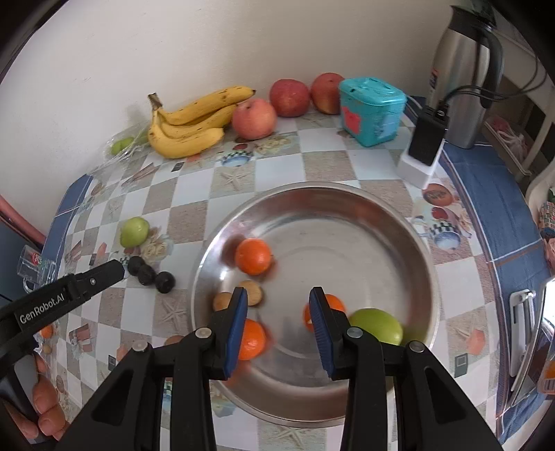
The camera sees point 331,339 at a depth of 2.8 inches.
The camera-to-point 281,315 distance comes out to 7.9 inches.
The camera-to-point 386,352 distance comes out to 2.6 inches.
